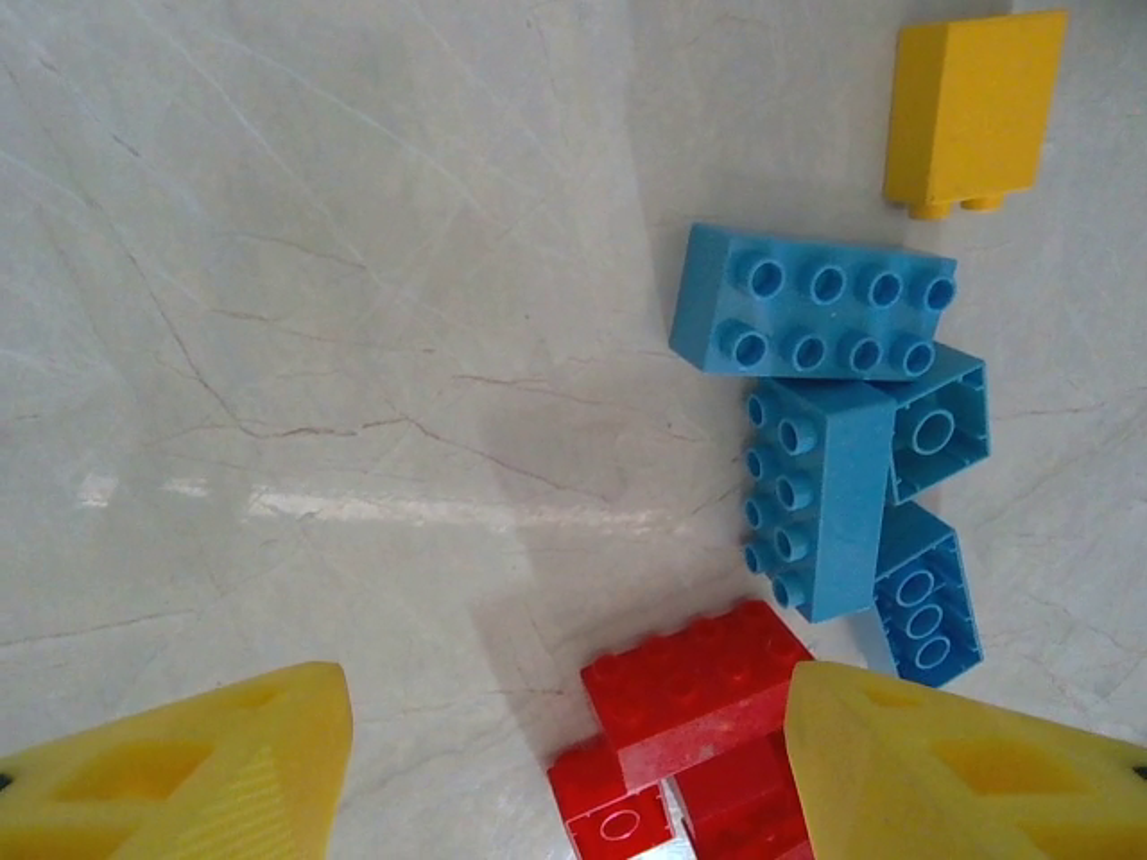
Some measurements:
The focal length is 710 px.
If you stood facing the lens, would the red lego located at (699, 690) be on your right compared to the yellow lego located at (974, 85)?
Yes.

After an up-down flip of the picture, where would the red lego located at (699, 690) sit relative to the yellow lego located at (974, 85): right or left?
Left.

